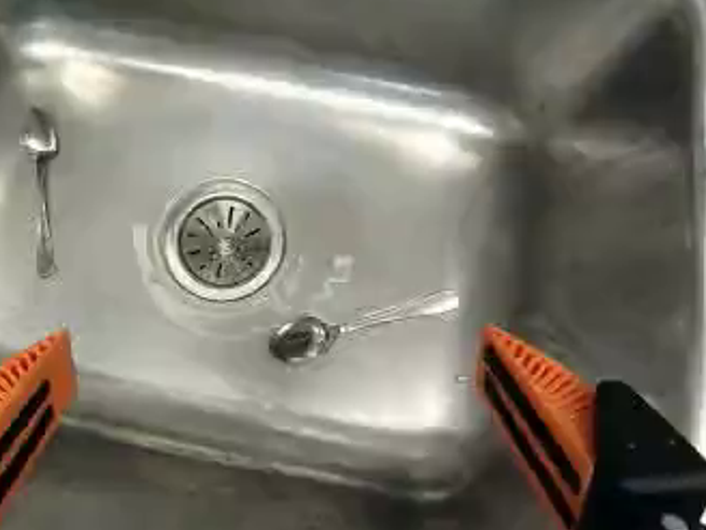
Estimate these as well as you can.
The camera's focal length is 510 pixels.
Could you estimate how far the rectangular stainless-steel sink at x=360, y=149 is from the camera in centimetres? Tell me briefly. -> The rectangular stainless-steel sink at x=360, y=149 sits about 48.7 centimetres away.
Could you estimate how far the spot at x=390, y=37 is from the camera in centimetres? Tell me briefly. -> The spot at x=390, y=37 sits about 43.5 centimetres away.
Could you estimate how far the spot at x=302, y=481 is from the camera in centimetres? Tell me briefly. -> The spot at x=302, y=481 sits about 43.4 centimetres away.
